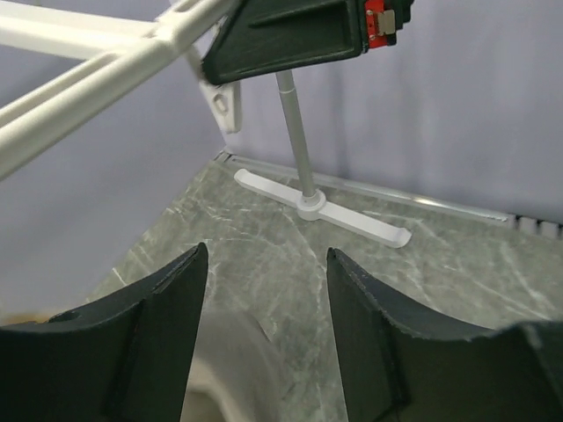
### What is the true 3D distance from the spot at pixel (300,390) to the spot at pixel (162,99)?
56.9 centimeters

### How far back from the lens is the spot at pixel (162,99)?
67.2 centimeters

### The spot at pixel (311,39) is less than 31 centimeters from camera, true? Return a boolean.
true

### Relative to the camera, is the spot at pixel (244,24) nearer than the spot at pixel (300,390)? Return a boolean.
true

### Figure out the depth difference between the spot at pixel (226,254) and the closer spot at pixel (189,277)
50.5 centimeters

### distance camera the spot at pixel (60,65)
49.7 centimeters

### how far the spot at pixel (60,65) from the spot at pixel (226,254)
38.9 centimeters

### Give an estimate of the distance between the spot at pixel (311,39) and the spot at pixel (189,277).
12.4 centimeters

